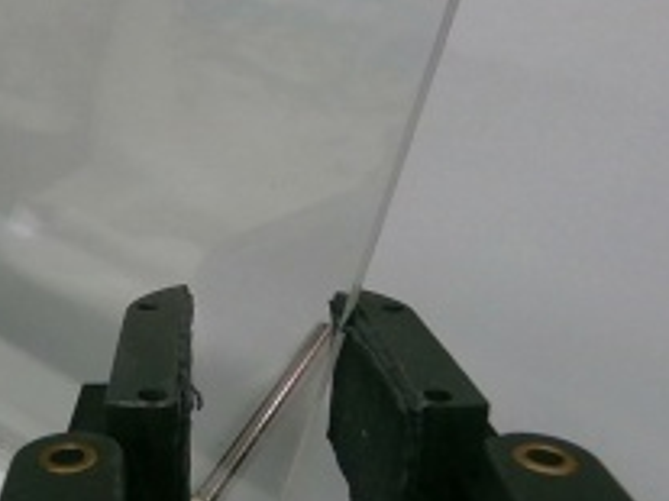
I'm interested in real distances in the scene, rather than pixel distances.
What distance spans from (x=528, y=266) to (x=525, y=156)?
45 millimetres

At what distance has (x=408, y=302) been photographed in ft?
0.614

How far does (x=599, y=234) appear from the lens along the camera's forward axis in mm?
210

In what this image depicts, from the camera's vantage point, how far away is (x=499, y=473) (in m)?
0.071

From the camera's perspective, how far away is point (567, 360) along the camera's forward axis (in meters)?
0.180

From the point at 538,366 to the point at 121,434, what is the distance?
0.126 m

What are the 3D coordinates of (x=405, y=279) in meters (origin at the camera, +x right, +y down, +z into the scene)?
(0.018, 0.008, 0.192)

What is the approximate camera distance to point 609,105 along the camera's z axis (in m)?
0.250

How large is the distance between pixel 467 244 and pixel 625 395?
5.5cm

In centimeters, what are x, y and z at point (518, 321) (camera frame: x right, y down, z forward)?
(4.5, 1.8, 18.7)

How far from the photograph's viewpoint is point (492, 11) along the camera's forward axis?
284 millimetres

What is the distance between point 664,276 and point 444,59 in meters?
0.105

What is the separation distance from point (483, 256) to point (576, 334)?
0.031 m

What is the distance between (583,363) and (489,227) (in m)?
0.047

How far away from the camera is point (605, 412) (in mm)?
172

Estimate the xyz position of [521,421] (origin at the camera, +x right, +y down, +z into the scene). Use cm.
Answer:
(4.1, 3.9, 16.7)

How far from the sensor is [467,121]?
238 mm

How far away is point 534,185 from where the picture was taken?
0.221 metres
